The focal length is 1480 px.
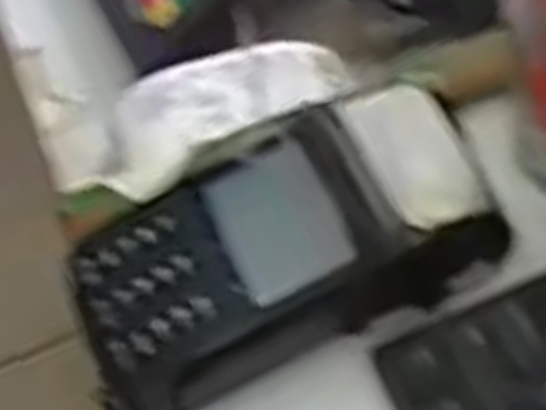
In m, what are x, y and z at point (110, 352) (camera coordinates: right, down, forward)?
(-0.059, 0.054, 0.553)

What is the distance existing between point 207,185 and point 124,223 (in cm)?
3.7

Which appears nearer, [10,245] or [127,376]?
[127,376]

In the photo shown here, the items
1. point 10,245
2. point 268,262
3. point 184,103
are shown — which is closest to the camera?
point 268,262

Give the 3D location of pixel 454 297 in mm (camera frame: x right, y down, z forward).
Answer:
(69, 35, 566)

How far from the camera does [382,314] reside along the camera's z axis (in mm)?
558

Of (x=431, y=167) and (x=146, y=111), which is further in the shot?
(x=146, y=111)

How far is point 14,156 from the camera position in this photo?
5.546ft

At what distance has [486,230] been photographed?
0.56 m

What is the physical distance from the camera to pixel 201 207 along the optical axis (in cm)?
56.3

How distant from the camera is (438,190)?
21.60 inches

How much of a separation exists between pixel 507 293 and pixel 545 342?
2.8cm

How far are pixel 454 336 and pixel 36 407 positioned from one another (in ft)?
3.42

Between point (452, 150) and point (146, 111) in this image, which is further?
point (146, 111)

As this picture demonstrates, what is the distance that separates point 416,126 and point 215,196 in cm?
8.2

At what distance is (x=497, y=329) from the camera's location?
1.807ft

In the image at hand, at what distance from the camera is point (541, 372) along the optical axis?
1.765ft

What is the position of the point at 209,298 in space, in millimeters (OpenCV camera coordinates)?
(-23, 34, 546)

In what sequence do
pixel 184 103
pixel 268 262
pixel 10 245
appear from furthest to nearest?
pixel 10 245, pixel 184 103, pixel 268 262

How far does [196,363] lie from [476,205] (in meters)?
0.12

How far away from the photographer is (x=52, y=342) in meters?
1.57

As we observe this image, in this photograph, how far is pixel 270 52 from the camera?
2.298 ft

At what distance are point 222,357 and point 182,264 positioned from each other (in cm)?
3.9
